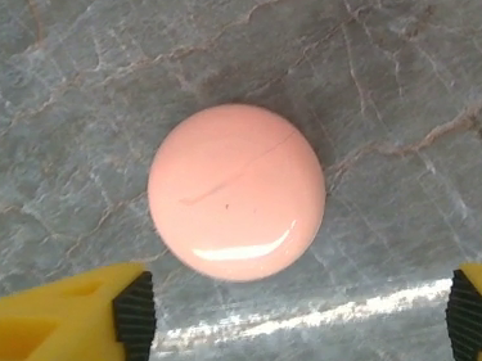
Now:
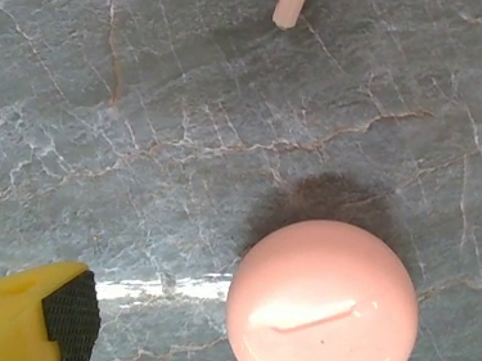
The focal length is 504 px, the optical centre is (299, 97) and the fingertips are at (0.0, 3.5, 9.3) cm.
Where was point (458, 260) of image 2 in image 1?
[363, 127]
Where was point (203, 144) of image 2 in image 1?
[116, 65]
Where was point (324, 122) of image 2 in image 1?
[211, 22]
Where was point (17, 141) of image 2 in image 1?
out of view
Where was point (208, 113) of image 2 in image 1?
[115, 36]
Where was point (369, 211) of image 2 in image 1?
[269, 96]
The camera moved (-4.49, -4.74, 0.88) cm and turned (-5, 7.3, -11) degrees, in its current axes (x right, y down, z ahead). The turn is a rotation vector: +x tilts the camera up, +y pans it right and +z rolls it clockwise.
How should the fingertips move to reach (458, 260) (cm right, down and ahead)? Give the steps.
Match in image 1: (363, 127)
Lens distortion: small
Corrected for the turn = (363, 127) rotated by (5, -7.3, 11) degrees = (296, 89)
Parallax in y = 89 − 260 = -171 px
Pixels from centre = 89 − 97 = -8 px
Depth = (focal length × move down − pixels from centre × move ahead) ÷ parallax = (504 × (-4.74) − (-8) × 0.88) ÷ (-171) = (-2388.96 − (-7.04)) ÷ (-171) = -2381.92 ÷ (-171) = 13.9 cm
Right of the camera = (x − centre x) × depth ÷ focal length = (458 − 299) × 13.9 ÷ 504 = 4.4 cm
Down from the camera = (y − centre y) × depth ÷ focal length = (260 − 97) × 13.9 ÷ 504 = 4.5 cm
From the fingertips = (right, down, depth) − fingertips = (4.4, 4.5, 13.9) − (0.0, 3.5, 9.3) = (4.4, 1.0, 4.6) cm
Between the fingers? no
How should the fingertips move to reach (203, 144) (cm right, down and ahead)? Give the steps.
Match in image 1: (116, 65)
Lens distortion: small
Corrected for the turn = (116, 65) rotated by (5, -7.3, 11) degrees = (52, -26)
Parallax in y = -26 − 144 = -170 px
Pixels from centre = -26 − 97 = -123 px
Depth = (focal length × move down − pixels from centre × move ahead) ÷ parallax = (504 × (-4.74) − (-123) × 0.88) ÷ (-170) = (-2388.96 − (-108.24)) ÷ (-170) = -2280.72 ÷ (-170) = 13.4 cm
Right of the camera = (x − centre x) × depth ÷ focal length = (203 − 299) × 13.4 ÷ 504 = -2.6 cm
Down from the camera = (y − centre y) × depth ÷ focal length = (144 − 97) × 13.4 ÷ 504 = 1.2 cm
From the fingertips = (right, down, depth) − fingertips = (-2.6, 1.2, 13.4) − (0.0, 3.5, 9.3) = (-2.6, -2.3, 4.1) cm
Between the fingers? no
